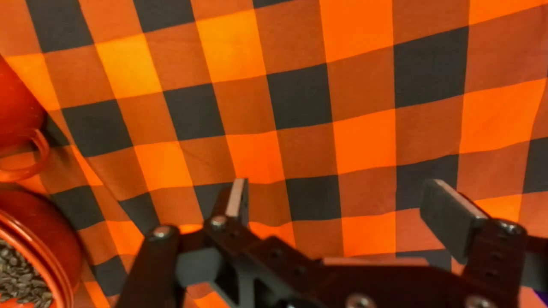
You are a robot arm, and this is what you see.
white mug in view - No
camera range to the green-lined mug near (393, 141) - Not visible
